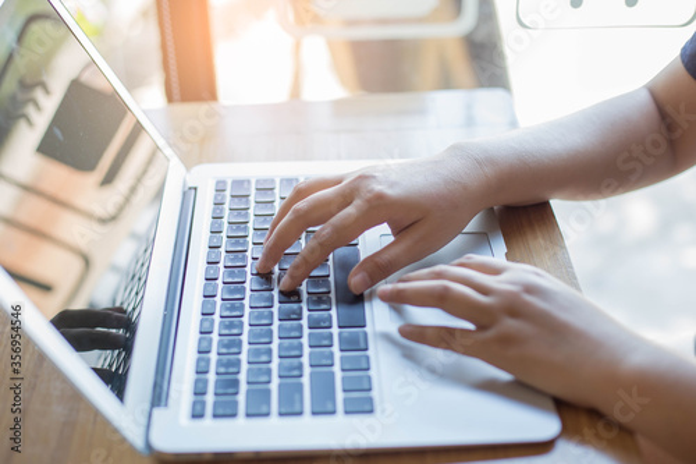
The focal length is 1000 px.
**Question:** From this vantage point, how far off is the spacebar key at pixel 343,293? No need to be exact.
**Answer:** The camera is 1074 millimeters from the spacebar key at pixel 343,293.

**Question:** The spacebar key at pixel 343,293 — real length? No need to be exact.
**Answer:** Roughly 85 millimeters at its longest.

